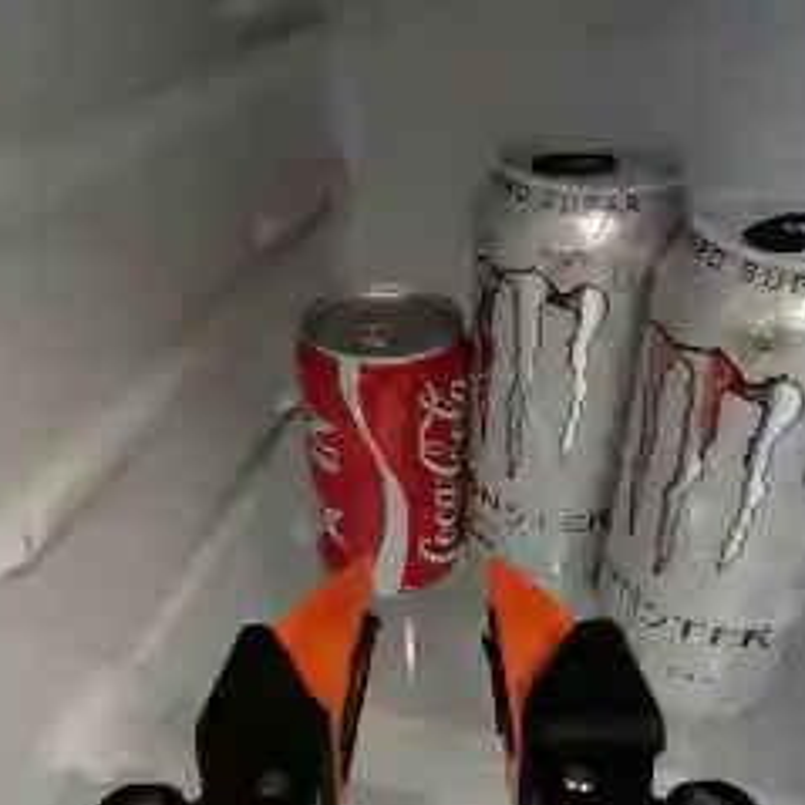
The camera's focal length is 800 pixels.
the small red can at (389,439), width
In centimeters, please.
About 5.3 centimeters across.
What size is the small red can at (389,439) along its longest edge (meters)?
0.105 meters end to end.
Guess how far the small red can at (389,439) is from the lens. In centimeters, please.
Roughly 25.7 centimeters from the viewpoint.
